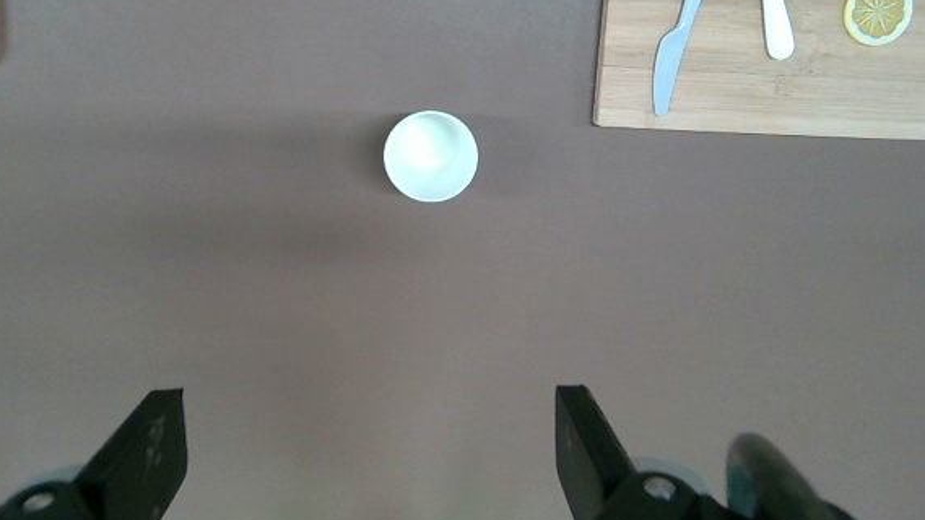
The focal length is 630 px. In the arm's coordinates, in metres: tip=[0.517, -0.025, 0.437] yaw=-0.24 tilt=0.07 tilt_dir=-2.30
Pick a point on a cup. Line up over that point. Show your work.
Cup: at (431, 148)
Where the gripper would land: (411, 151)
Gap right in the picture ≈ 0.019 m
Gap up in the picture ≈ 0.002 m
Picture right, in the arm's axes = (cos(yaw), sin(yaw)) = (cos(-0.24), sin(-0.24)) = (0.971, -0.238)
Picture up, in the arm's axes = (-sin(yaw), cos(yaw)) = (0.238, 0.971)
Move = gap right · picture right + gap up · picture up = 0.019 · (0.971, -0.238) + 0.002 · (0.238, 0.971) = (0.019, -0.003) m
Target = tip + move = (0.517, -0.025) + (0.019, -0.003) = (0.536, -0.028) m
Length of the move = √(0.019² + (-0.003)²) = 0.019 m
Lined up before the move (within 0.02 m)? 0.019 < 0.02, so yes
